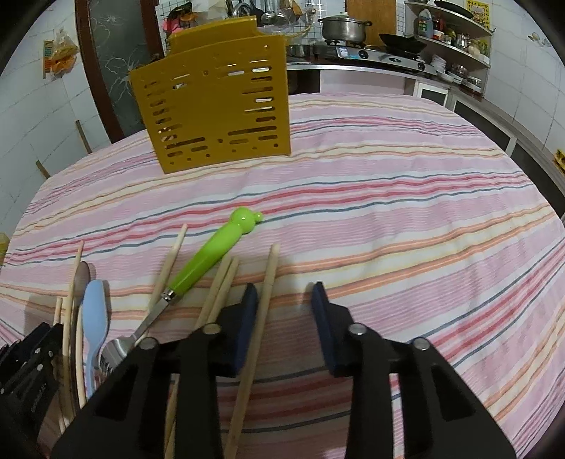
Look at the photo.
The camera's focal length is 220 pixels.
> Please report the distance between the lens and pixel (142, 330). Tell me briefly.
About 108 millimeters.
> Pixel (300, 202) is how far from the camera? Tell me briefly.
Looks like 170 millimeters.
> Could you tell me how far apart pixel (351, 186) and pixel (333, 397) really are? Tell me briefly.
Around 158 millimeters, point to point.
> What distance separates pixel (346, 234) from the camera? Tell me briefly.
Looks like 149 millimeters.
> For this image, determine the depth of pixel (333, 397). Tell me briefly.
Pixel (333, 397) sits about 85 millimeters away.
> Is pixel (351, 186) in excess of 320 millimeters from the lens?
No.
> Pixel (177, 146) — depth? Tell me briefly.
It's about 201 millimeters away.
